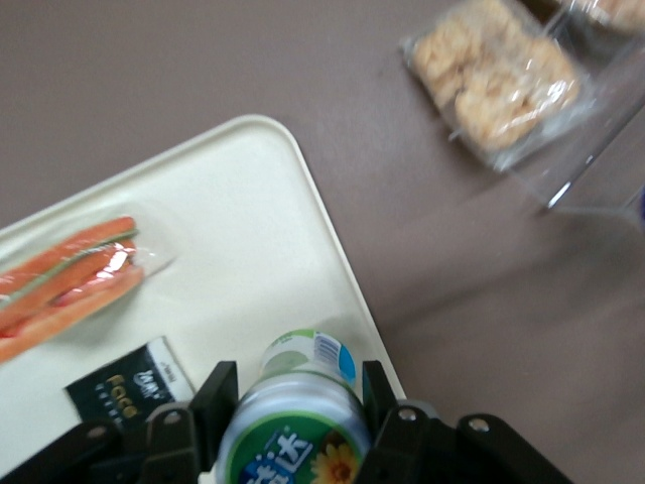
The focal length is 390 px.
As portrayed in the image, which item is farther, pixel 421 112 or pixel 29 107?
pixel 29 107

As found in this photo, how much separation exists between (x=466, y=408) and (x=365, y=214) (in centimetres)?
16.1

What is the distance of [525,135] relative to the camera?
21.5cm

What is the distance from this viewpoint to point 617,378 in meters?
0.273

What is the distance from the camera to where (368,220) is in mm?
280

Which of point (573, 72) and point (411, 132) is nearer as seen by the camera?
point (573, 72)

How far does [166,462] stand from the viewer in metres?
0.081

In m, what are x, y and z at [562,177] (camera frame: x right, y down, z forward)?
(0.164, -0.045, 0.267)

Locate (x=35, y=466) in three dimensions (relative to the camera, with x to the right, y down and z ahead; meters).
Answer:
(-0.067, 0.051, 0.088)

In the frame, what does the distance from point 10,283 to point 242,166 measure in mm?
153

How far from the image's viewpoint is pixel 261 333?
289 millimetres

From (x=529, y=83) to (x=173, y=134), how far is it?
9.35 inches

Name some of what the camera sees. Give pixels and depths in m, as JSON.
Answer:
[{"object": "green gum", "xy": [297, 409], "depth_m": 0.128}]

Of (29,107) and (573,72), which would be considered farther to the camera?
(29,107)

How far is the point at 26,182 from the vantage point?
297 millimetres

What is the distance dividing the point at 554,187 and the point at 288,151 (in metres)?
0.188

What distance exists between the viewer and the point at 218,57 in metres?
0.281

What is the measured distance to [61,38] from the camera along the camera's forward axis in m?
0.289
